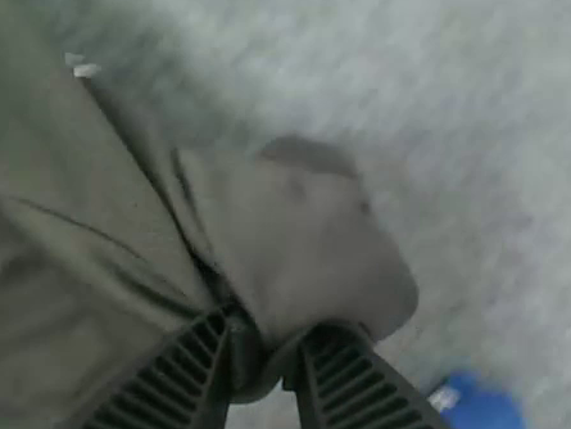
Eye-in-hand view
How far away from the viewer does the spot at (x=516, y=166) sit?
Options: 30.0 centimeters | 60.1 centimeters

30.0 centimeters

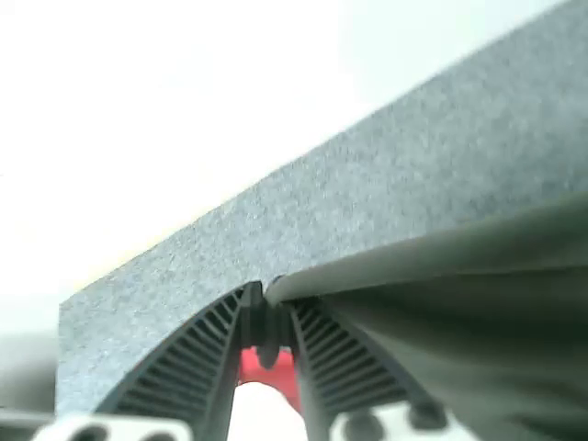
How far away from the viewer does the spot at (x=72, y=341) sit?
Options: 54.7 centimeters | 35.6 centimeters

54.7 centimeters

